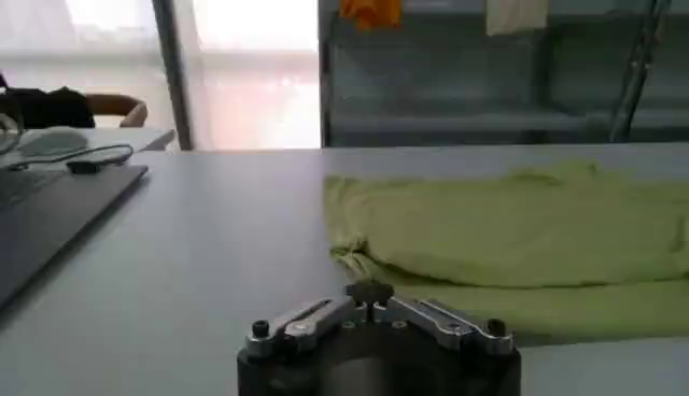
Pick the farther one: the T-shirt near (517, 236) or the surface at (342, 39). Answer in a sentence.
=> The surface at (342, 39) is further.
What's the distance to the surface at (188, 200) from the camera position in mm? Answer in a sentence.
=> It's 449 mm away.
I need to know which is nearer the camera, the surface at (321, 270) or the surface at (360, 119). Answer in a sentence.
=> Pretty sure it's the surface at (321, 270).
